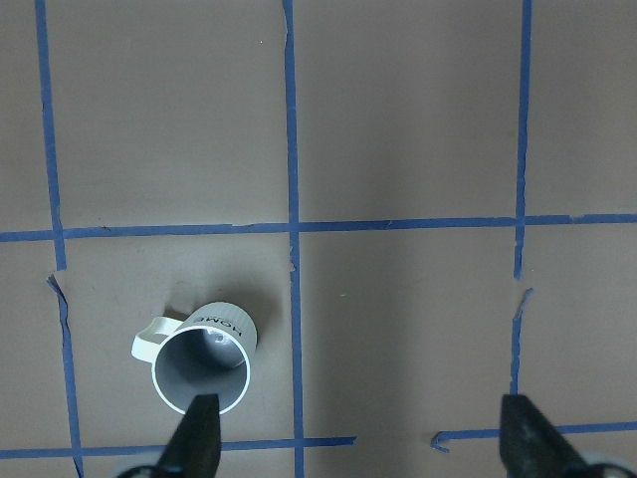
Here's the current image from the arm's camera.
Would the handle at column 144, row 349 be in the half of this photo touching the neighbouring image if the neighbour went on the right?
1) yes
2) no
2)

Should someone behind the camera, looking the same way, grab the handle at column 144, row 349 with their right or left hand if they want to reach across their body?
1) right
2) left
1)

